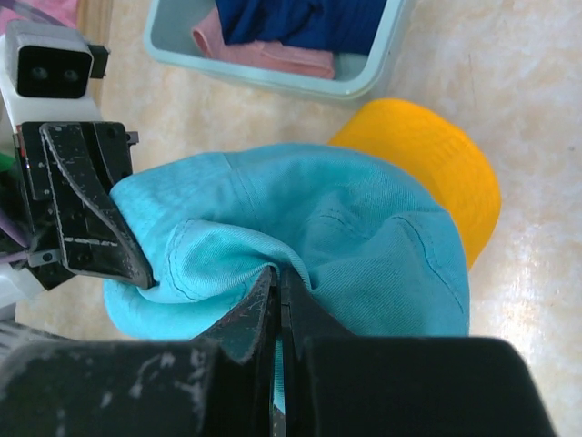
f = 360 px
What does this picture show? Robot grippers are handling a turquoise fabric item with a yellow curved brim on a light mottled surface, near a pale bin holding folded cloths.
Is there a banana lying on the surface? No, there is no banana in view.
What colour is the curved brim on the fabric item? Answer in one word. Yellow
Find out if the point at (x=264, y=55) is farther than 10 inches from the camera
Write 1 for yes and 0 for no. 1
Work out how far the surface at (x=427, y=295) is from the camera's viewpoint. around 6.0 inches
Estimate how far the surface at (x=430, y=303) lies from the point at (x=264, y=55) in the physical scene. around 16.7 inches
